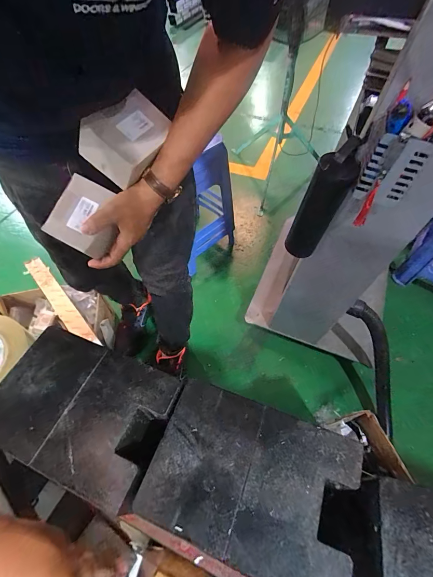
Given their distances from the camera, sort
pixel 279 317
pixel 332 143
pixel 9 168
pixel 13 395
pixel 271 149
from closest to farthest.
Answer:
1. pixel 13 395
2. pixel 9 168
3. pixel 279 317
4. pixel 271 149
5. pixel 332 143

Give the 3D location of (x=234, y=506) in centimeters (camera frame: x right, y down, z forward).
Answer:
(1.2, 14.2, 19.2)

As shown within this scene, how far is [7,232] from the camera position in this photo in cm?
169.9

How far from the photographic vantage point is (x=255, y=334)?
1.251 m

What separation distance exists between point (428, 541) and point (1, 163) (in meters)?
0.723

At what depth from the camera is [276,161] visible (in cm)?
204.5

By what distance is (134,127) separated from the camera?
1.395 ft

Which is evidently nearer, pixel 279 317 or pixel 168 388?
pixel 168 388

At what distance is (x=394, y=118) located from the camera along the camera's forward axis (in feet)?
1.404

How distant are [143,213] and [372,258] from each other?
0.489m

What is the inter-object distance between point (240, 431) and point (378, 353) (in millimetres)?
850

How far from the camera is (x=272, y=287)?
1.206m

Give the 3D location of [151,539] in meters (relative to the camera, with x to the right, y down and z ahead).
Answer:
(-0.065, 0.254, 0.298)

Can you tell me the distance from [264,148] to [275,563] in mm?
2322

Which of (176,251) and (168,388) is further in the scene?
(176,251)

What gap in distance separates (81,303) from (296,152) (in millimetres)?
1719

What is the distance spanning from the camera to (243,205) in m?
1.778

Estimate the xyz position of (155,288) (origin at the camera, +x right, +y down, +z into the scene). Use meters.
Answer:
(-0.154, -0.001, 0.749)

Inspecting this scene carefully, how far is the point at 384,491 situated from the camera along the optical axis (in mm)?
195

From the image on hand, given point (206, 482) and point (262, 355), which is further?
point (262, 355)

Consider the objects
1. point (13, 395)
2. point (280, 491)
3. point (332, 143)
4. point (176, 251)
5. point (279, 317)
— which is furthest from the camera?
point (332, 143)

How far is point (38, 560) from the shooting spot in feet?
0.693

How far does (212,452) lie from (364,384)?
1074mm
